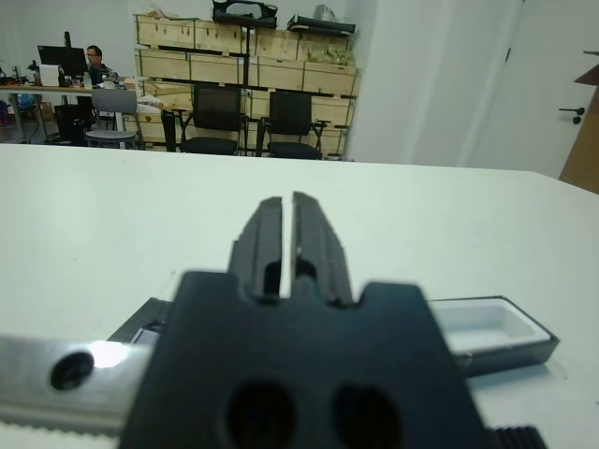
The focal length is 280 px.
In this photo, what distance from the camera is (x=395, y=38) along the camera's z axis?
2566mm

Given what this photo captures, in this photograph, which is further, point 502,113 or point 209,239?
point 502,113

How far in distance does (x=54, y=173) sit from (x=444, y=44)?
316.1cm

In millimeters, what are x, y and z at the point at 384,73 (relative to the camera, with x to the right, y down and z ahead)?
(968, -1506, 2707)

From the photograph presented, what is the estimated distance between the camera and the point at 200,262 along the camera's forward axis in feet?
0.895

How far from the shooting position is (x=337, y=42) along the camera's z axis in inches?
113.30

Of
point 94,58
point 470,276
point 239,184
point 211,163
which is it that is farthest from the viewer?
point 94,58

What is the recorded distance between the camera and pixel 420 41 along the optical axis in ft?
8.288

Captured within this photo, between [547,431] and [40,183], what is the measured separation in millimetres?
608

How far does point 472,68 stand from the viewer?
2.507 meters

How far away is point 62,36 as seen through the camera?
289.2cm

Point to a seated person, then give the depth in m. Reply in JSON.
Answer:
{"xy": [93, 57], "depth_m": 2.746}

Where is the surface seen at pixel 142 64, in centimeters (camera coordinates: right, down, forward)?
(-145.3, -165.2, 278.6)

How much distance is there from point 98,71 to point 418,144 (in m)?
3.339

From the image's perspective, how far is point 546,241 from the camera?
37.1 centimetres

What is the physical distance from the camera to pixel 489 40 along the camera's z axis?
7.827 ft

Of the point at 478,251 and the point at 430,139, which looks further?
the point at 430,139

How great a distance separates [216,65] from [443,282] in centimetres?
320.7
